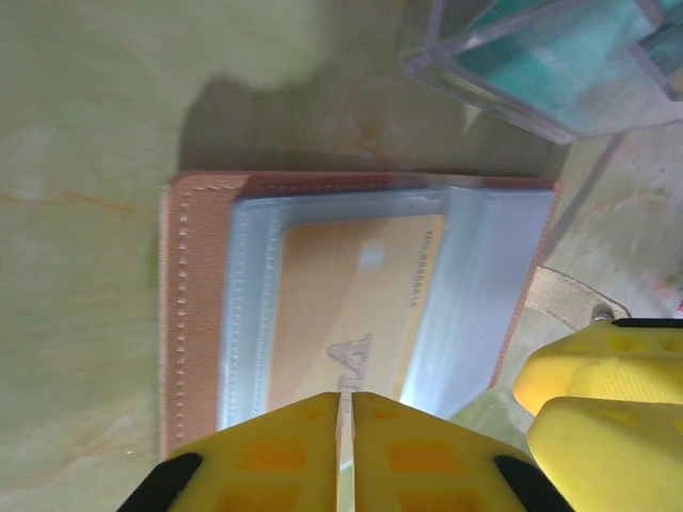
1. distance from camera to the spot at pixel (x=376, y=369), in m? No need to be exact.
0.13
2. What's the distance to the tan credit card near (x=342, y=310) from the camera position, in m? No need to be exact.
0.11
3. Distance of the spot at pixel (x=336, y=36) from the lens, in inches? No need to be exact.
4
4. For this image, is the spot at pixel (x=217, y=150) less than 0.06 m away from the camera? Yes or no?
no
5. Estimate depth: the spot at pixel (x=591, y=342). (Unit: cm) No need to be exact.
12
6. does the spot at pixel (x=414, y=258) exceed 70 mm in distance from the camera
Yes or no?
yes
